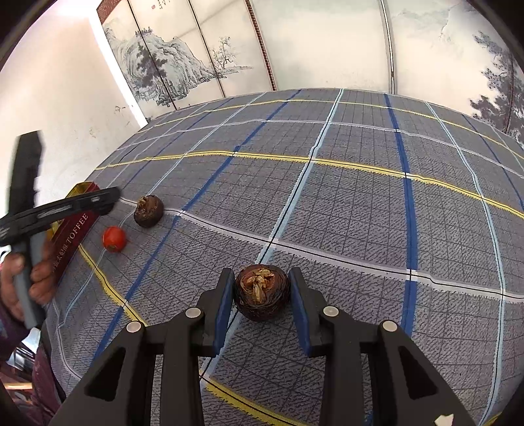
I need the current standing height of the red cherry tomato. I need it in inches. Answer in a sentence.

I'd say 0.9 inches.

